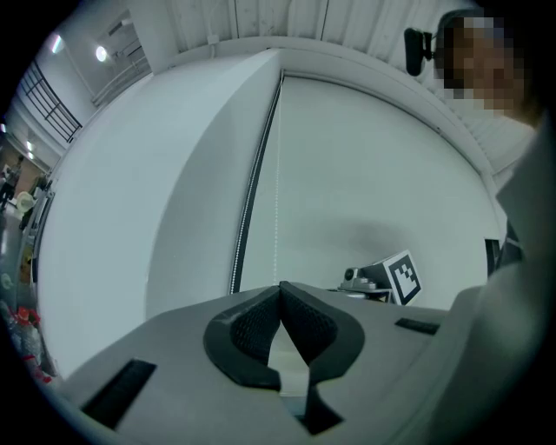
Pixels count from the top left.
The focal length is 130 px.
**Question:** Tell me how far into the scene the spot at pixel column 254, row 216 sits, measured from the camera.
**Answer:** 12.1in

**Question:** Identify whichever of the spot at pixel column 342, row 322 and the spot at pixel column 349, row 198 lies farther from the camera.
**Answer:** the spot at pixel column 349, row 198

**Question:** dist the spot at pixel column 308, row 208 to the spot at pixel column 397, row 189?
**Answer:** 12.9in

